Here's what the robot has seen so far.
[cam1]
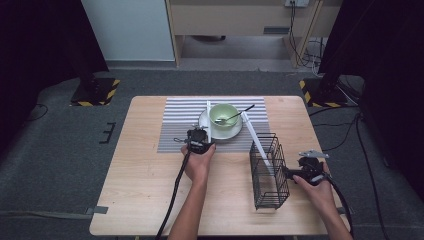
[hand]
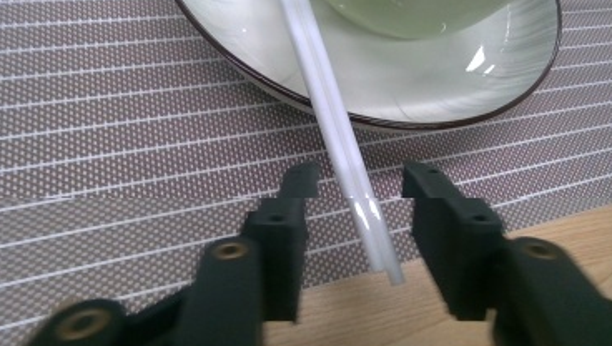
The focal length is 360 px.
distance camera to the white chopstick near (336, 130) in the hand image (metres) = 0.09
